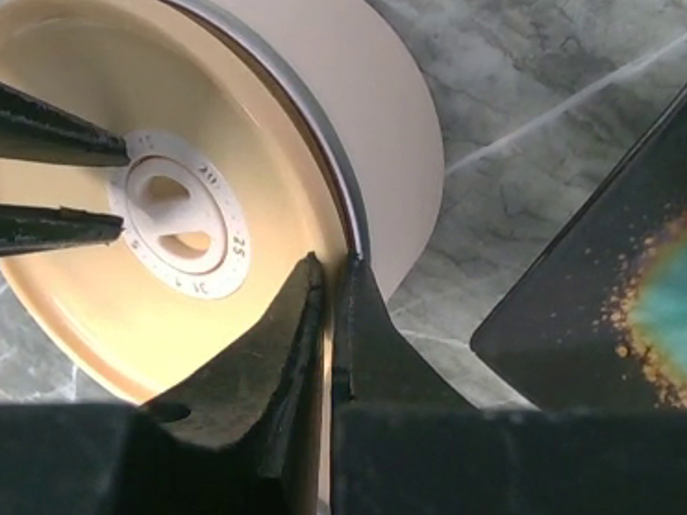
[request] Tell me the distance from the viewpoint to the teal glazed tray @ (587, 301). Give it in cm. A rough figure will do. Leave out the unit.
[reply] 18
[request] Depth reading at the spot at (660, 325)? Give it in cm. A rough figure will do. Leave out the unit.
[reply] 18
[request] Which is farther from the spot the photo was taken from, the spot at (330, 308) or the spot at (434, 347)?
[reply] spot at (434, 347)
